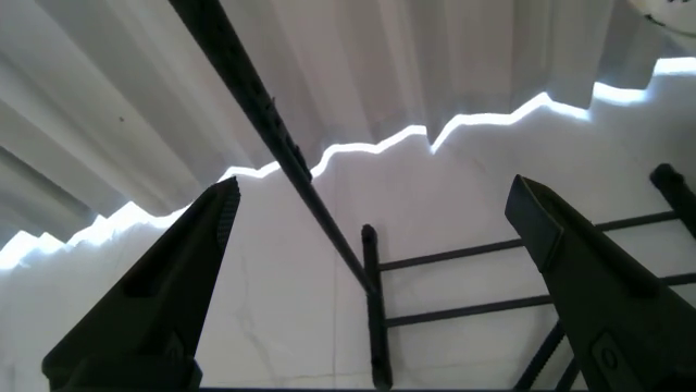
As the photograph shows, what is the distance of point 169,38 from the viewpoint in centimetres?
86.4

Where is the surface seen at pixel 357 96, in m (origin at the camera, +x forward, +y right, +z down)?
(1.017, 0.034, -0.296)

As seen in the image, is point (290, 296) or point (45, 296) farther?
point (45, 296)

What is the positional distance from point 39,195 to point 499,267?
4.367ft

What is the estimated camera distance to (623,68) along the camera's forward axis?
912mm

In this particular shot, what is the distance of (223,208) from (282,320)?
73.3 centimetres

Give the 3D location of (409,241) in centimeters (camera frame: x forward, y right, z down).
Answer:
(91.7, 16.5, 10.6)

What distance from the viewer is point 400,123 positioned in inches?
44.29

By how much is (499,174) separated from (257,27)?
724 millimetres

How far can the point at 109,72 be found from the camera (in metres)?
0.89

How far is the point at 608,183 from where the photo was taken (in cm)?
85.5

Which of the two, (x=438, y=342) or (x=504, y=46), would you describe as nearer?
(x=438, y=342)

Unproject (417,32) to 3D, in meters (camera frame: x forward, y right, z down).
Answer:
(0.899, 0.182, -0.427)

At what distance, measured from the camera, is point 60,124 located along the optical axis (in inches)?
35.65

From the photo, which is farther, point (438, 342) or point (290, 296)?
point (290, 296)

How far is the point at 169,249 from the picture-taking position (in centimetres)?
16.6

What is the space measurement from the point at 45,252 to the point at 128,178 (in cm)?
54.2

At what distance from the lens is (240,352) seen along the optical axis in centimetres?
85.1

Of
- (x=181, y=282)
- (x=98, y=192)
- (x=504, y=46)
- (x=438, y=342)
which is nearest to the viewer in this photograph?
(x=181, y=282)

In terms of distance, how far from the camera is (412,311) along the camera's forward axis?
804mm

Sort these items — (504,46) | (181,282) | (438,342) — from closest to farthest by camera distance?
(181,282), (438,342), (504,46)

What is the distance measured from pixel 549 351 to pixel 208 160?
1.07 meters

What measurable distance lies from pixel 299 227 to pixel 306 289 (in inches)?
7.78
